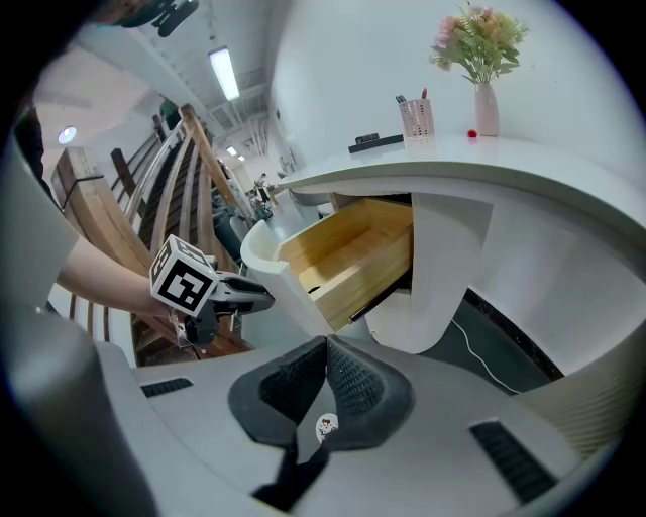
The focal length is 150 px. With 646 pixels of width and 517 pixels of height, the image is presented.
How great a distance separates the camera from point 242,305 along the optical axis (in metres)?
0.210

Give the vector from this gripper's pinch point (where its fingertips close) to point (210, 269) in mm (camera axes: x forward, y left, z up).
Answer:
(55, 137, 37)

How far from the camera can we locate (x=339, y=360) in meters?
0.080

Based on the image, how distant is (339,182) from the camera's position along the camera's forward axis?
0.131m

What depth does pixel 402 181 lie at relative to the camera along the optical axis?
0.091 m

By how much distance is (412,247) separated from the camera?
10.00 inches

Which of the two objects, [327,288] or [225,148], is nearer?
[327,288]

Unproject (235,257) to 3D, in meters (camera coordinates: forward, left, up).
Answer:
(1.644, 1.071, -0.023)

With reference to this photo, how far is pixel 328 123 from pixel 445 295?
1.453m

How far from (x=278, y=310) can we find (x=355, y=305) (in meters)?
1.000

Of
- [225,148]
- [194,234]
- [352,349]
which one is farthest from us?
[225,148]

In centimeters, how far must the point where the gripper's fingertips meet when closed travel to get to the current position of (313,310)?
7.0

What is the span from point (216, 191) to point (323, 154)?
1.737 meters

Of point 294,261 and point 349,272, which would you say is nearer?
point 349,272

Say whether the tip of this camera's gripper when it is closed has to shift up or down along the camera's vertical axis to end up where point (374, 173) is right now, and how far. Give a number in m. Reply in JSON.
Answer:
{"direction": "up", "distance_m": 0.112}

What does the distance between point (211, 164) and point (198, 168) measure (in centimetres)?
21.4

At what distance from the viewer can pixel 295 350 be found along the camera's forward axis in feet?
0.253

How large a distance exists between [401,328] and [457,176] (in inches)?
19.57

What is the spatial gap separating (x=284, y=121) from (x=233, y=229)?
1958 mm

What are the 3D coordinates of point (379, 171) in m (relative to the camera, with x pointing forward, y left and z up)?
(0.095, -0.036, 0.059)

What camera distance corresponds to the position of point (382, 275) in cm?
24.7

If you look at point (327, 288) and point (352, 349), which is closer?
point (352, 349)

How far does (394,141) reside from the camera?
0.806 feet

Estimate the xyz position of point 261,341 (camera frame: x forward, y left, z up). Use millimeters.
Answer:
(914, 440, -584)

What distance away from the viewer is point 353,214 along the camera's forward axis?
0.412m

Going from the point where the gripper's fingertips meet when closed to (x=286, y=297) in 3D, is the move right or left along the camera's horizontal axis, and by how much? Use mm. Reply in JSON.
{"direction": "left", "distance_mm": 39}

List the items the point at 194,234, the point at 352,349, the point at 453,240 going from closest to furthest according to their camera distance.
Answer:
the point at 352,349 < the point at 453,240 < the point at 194,234
